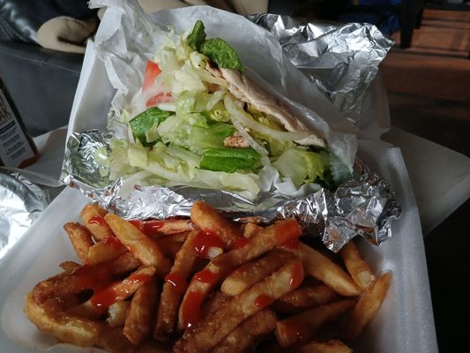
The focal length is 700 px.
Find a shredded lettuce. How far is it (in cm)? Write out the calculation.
Position in the image: (229, 159)
Opposite edges: (201, 161), (260, 157)
Span in the image = √((260 - 201)² + (161 - 157)²) = 59 px
Real span ≈ 3.5 cm
Depth = focal length · real span / span in the image = 700 · 3.5 / 59 = 41.5 cm
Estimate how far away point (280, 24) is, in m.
0.533
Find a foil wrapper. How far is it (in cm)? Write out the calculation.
Position in the image: (309, 210)
Opposite edges: (63, 176), (399, 215)
Span in the image = √((399 - 63)² + (215 - 176)²) = 338 px
Real span ≈ 19.6 cm
Depth = focal length · real span / span in the image = 700 · 19.6 / 338 = 40.6 cm
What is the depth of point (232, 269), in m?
0.379
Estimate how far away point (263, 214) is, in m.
0.405
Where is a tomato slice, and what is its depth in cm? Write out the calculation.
Position in the image: (150, 74)
Opposite edges: (145, 89), (154, 63)
Span in the image = √((154 - 145)² + (89 - 63)²) = 28 px
Real span ≈ 1.9 cm
Depth = focal length · real span / span in the image = 700 · 1.9 / 28 = 47.5 cm
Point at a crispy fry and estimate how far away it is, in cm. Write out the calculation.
Position in the image: (231, 264)
Opposite edges: (179, 312), (292, 219)
Span in the image = √((292 - 179)² + (312 - 219)²) = 146 px
Real span ≈ 8.0 cm
Depth = focal length · real span / span in the image = 700 · 8.0 / 146 = 38.4 cm
